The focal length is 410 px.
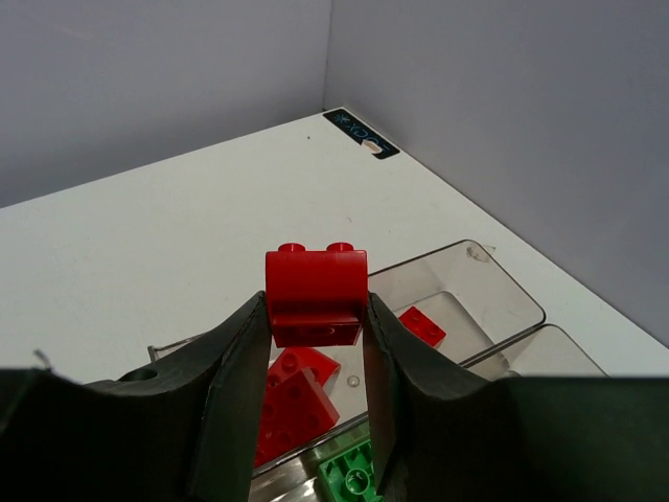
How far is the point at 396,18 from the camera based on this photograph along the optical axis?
0.416m

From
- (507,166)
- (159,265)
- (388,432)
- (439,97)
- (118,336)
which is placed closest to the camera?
(388,432)

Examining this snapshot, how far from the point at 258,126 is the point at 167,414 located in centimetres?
49.9

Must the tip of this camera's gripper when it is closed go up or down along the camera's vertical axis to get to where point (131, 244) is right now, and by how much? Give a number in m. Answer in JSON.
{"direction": "up", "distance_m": 0.027}

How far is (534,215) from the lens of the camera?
0.381 m

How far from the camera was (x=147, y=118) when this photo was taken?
1.382 feet

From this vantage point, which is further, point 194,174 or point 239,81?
point 239,81

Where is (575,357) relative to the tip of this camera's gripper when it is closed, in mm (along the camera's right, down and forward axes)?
(154, 45, 99)

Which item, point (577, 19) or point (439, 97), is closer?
point (577, 19)

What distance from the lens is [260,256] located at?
34.6cm

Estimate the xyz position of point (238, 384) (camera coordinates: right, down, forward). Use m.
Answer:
(-0.022, 0.030, 0.095)

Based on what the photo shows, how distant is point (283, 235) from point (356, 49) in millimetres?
260

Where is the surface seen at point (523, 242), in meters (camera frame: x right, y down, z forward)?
(0.182, -0.015, 0.395)

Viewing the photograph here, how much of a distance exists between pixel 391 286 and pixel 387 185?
0.172 meters

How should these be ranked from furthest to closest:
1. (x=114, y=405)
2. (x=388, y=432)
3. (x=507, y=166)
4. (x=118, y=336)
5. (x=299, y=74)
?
1. (x=299, y=74)
2. (x=507, y=166)
3. (x=118, y=336)
4. (x=388, y=432)
5. (x=114, y=405)

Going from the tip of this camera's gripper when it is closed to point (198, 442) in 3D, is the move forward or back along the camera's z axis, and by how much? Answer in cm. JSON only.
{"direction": "back", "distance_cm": 8.2}

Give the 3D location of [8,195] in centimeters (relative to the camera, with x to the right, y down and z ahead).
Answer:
(-30.7, -5.9, 38.1)

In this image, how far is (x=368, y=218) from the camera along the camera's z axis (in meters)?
0.393

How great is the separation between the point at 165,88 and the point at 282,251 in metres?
0.367

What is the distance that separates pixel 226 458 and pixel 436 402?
60 mm

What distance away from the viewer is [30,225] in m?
0.341

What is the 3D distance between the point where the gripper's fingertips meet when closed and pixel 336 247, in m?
0.026

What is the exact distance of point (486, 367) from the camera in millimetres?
254

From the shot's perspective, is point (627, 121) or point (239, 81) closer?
point (627, 121)

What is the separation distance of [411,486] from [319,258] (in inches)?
2.88

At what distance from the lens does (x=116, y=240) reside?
1.119 ft

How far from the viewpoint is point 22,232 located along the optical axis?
335 millimetres
